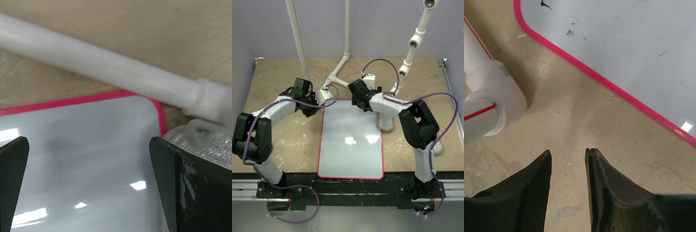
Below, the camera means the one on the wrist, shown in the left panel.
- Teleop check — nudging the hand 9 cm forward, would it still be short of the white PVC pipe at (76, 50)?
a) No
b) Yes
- a
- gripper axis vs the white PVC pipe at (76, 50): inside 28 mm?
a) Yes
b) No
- b
